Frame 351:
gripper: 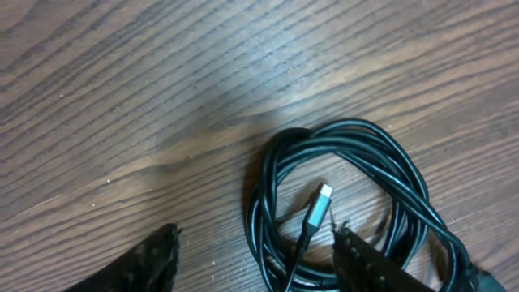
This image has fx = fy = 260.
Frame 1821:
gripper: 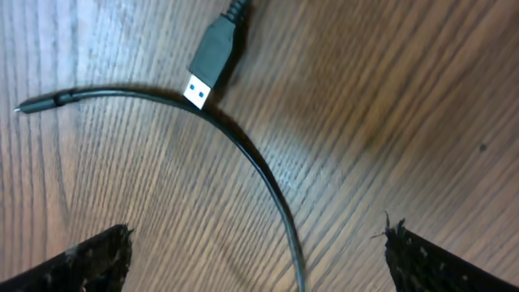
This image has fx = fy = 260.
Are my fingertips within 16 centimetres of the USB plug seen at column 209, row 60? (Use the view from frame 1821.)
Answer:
yes
